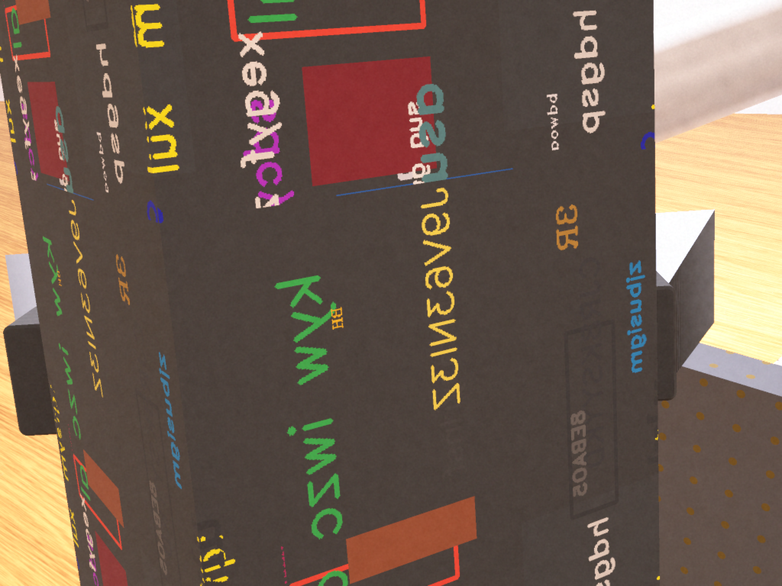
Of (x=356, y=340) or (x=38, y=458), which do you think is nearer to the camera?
(x=356, y=340)

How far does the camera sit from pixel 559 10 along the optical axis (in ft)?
0.409

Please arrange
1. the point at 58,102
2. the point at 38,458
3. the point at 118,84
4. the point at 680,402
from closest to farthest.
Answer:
the point at 118,84 < the point at 58,102 < the point at 680,402 < the point at 38,458

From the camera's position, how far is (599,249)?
13.4 cm

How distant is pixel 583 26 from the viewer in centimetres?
12.7

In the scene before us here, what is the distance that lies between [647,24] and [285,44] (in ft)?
0.167

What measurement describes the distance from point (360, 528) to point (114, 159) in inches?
2.00

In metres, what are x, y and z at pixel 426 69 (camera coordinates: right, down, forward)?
(0.004, -0.025, 0.117)

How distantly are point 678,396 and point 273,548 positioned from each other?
0.259 meters

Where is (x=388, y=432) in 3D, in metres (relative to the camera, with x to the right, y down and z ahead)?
(0.000, 0.016, 0.122)

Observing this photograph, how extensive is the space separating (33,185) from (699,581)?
0.971 ft

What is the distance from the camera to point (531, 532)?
5.38 inches

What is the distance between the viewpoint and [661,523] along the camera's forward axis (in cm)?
37.3

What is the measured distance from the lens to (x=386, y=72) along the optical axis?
114 millimetres

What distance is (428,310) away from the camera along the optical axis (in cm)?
12.2

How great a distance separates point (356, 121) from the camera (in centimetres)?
11.3

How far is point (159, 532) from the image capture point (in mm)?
126

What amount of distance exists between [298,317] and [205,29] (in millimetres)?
32

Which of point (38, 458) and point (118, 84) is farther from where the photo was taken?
point (38, 458)

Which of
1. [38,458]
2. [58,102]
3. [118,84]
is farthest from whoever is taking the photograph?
[38,458]

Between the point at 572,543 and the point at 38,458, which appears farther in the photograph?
the point at 38,458

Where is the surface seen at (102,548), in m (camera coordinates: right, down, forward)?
(-0.044, 0.039, 0.157)
